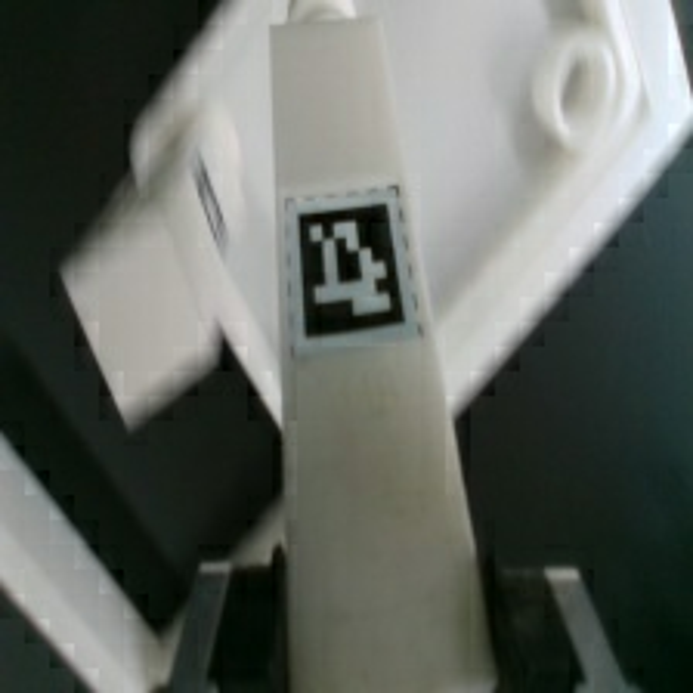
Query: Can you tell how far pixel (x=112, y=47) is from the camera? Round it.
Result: 25 centimeters
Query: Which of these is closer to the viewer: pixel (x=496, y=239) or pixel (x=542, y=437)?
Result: Pixel (x=496, y=239)
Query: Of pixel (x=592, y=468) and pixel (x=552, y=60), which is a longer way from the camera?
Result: Pixel (x=592, y=468)
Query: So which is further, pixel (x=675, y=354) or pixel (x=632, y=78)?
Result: Pixel (x=675, y=354)
